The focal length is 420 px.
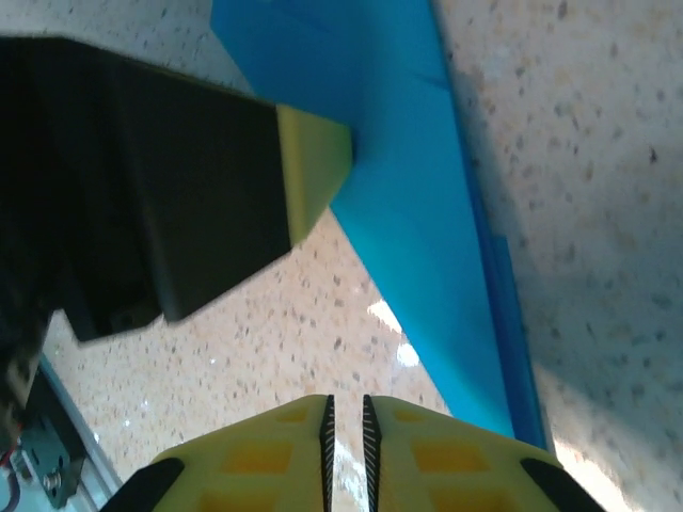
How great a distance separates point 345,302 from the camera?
14.1cm

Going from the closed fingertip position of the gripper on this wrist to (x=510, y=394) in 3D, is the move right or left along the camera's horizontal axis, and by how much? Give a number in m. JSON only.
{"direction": "right", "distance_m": 0.043}

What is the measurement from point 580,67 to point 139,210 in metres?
0.102

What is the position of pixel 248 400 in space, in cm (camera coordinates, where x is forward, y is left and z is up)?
(17.6, 4.0, -5.9)

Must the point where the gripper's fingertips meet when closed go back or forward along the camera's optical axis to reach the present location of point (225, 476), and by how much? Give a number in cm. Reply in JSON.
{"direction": "back", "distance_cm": 3.5}

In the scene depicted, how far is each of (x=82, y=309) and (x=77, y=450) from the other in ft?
0.832

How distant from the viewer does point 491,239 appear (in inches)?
4.33

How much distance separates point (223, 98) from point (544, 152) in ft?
0.247

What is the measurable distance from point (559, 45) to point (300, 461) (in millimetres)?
104

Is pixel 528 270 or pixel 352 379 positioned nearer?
pixel 528 270

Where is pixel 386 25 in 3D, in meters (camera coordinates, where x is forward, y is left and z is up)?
(0.117, -0.012, 0.067)

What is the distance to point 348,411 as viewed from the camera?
0.145m

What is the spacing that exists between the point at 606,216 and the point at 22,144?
12.2cm

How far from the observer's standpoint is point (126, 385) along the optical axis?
0.239 metres

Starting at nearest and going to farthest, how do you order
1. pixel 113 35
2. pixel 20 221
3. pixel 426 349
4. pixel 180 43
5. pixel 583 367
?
pixel 20 221 < pixel 583 367 < pixel 426 349 < pixel 180 43 < pixel 113 35

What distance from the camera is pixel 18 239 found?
0.077 m

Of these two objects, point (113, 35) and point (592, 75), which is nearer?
point (592, 75)

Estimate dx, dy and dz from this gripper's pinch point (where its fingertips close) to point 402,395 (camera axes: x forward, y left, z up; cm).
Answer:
(3.9, -1.8, -0.8)

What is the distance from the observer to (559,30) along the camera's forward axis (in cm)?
9.6

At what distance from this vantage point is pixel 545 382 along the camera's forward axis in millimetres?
106

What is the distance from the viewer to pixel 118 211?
0.090 metres

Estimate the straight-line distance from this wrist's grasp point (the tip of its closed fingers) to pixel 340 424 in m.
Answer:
0.060

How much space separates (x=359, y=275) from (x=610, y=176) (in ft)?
0.243

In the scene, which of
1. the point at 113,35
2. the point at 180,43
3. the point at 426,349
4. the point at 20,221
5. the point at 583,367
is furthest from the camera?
the point at 113,35

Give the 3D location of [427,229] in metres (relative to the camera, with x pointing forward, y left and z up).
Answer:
(0.119, -0.024, 0.009)

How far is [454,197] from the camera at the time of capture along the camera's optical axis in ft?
0.369

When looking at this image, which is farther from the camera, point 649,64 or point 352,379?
point 352,379
